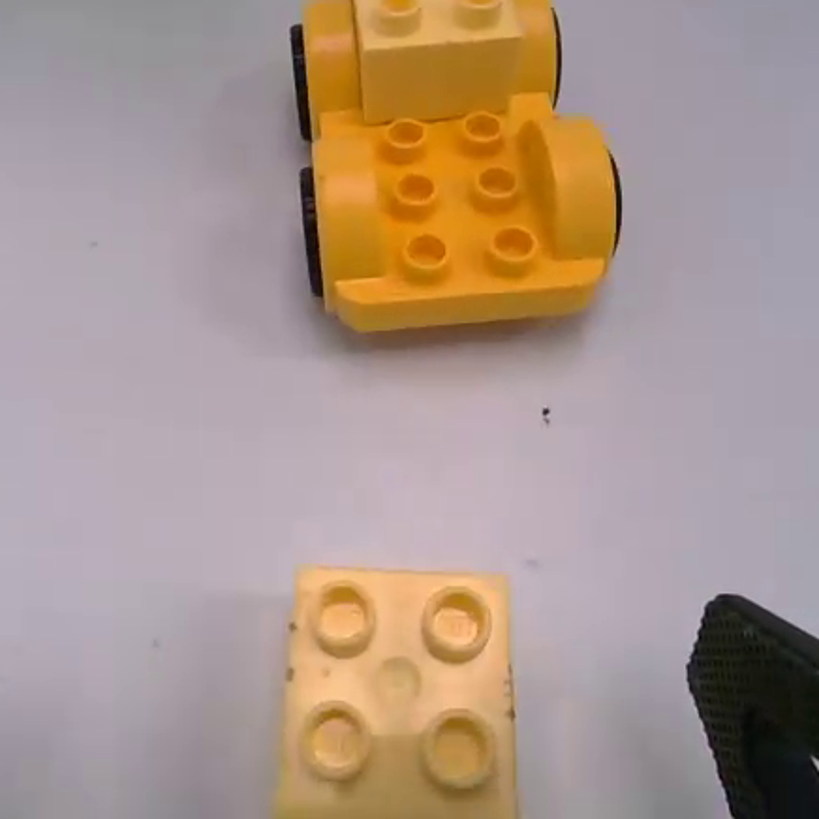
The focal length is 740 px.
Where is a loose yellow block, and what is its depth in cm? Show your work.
Pixel: (397, 716)
Opposite edges: (284, 693), (513, 693)
Apparent size = 513 − 284 = 229 px
True size ≈ 3.1 cm
Depth = focal length × true size / apparent size = 740 × 3.1 / 229 = 10.0 cm
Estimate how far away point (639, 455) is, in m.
0.138
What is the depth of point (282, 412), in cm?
14.6
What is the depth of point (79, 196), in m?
0.180
